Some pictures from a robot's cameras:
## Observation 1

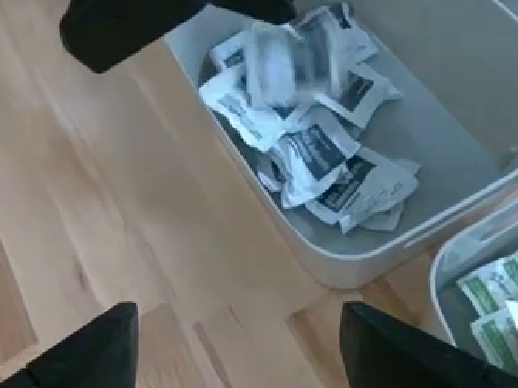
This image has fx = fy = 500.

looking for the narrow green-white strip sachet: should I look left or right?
right
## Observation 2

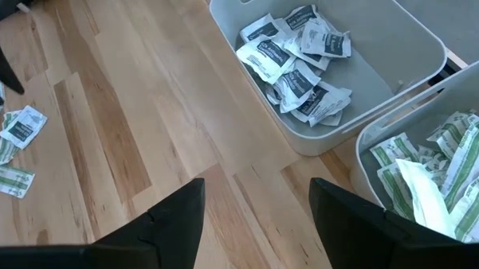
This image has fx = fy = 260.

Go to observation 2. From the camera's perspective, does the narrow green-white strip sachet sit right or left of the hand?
left
